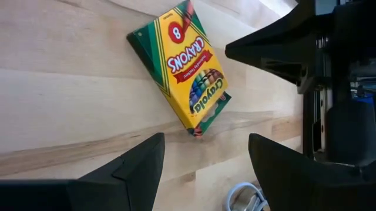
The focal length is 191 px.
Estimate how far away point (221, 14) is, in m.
0.22
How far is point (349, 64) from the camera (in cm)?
13.2
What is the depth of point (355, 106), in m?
0.12
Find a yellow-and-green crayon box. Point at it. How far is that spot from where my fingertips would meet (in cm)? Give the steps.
Where the fingertips would meet: at (207, 140), depth ≈ 11.0 cm
Yellow-and-green crayon box: at (187, 67), depth ≈ 17.0 cm
Forward = object depth − fingertip depth = 17.0 − 11.0 = 6.0 cm
Right of the fingertips ≈ -1.2 cm
Down from the fingertips ≈ -5.5 cm
Total distance = √(forward² + right² + down²) = √(6.0² + (-1.2)² + (-5.5)²) = 8.2 cm
